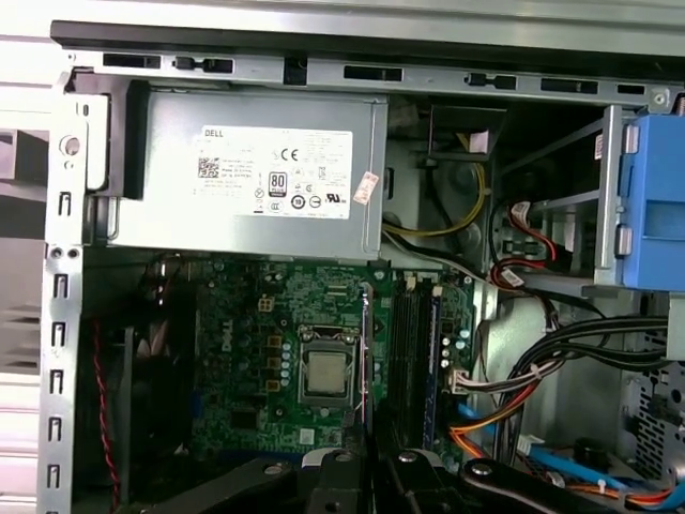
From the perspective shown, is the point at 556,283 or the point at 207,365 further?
the point at 207,365

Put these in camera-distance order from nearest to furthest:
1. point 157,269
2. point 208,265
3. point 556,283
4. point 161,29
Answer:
point 161,29, point 556,283, point 157,269, point 208,265

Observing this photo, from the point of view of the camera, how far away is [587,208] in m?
0.253

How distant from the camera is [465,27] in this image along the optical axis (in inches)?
14.05

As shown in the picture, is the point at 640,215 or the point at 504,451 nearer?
the point at 640,215

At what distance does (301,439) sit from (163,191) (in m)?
0.239

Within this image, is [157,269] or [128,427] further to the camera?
[157,269]

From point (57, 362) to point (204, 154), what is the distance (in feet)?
0.388

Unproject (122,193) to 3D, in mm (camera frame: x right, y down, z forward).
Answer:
(-103, -32, 196)

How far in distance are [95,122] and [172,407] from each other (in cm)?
17.9

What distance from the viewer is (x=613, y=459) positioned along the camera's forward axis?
13.56 inches

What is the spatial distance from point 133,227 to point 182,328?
10.2 centimetres

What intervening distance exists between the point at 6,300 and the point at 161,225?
251mm

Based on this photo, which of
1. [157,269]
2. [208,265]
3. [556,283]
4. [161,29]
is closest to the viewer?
[161,29]

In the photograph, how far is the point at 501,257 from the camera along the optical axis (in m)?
0.353

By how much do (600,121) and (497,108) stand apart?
0.182 feet

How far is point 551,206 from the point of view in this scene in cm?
26.6

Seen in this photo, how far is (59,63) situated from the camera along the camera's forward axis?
19.6 cm

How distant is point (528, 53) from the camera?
190 millimetres

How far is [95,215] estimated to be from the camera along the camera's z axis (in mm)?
200

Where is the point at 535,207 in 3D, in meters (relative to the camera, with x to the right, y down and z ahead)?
(0.131, -0.037, 0.287)

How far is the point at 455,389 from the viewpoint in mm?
330

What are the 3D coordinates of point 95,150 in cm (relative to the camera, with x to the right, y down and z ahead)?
(-11.4, -5.1, 19.3)
